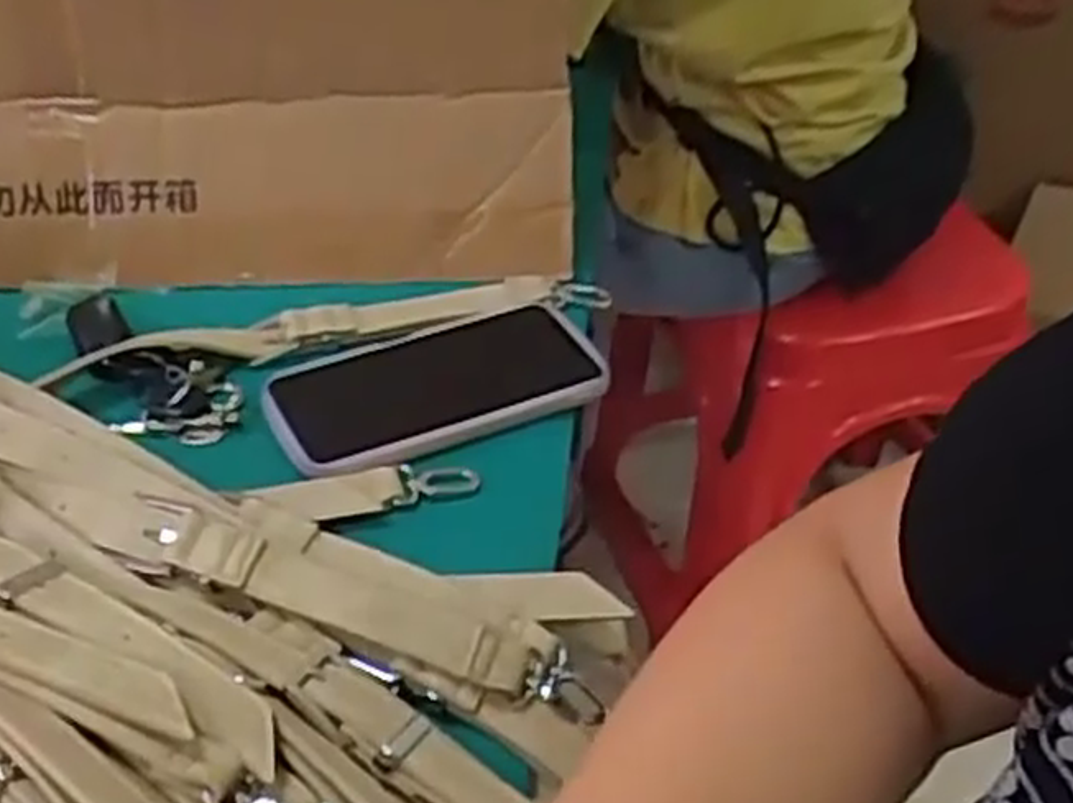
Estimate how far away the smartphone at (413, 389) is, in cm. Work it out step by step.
Edge pixels: (275, 437), (594, 345)
True span parallel to the image plane: about 17.0 cm
Span in the image = sqrt((594 - 275)^2 + (437 - 345)^2) = 332 px
Focal length: about 1240 px
Distance = focal length * true span / span in the image = 1240 * 17.0 / 332 = 63.5 cm
